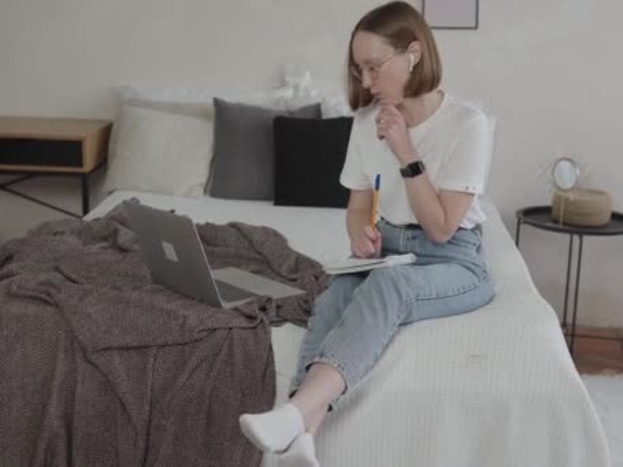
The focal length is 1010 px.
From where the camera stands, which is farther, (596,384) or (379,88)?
(596,384)

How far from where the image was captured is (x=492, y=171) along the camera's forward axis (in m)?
4.00

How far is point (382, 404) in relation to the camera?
83.1 inches

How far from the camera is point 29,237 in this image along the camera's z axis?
9.57 ft

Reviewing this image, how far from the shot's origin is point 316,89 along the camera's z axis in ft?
13.0

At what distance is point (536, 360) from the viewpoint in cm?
214

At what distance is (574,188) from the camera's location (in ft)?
12.7

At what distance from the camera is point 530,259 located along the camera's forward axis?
4076 millimetres

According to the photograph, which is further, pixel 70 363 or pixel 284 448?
pixel 70 363

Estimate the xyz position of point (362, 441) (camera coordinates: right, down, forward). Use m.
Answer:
(0.11, 0.44, 2.12)

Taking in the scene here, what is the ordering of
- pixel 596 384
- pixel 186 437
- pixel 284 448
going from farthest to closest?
pixel 596 384
pixel 186 437
pixel 284 448

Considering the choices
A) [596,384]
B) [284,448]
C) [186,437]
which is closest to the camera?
[284,448]

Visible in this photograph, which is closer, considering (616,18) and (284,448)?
(284,448)

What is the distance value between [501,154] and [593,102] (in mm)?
405

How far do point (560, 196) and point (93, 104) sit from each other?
1.90m

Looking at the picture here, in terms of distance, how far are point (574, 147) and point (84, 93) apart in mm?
1982

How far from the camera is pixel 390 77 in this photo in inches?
92.4

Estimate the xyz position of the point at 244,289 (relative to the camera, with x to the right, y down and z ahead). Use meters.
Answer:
(-0.17, 0.14, 2.60)

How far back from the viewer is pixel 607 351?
3.77 metres

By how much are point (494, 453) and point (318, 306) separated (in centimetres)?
53

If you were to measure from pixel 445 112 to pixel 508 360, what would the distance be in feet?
2.08

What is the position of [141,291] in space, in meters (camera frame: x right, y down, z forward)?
(-0.42, 0.14, 2.51)

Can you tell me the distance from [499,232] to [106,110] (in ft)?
5.80
